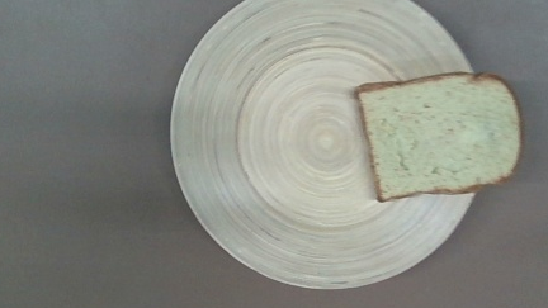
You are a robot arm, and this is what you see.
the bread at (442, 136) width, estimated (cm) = 14
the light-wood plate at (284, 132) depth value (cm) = 50
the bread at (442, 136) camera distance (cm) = 45
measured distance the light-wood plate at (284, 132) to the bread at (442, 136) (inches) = 6
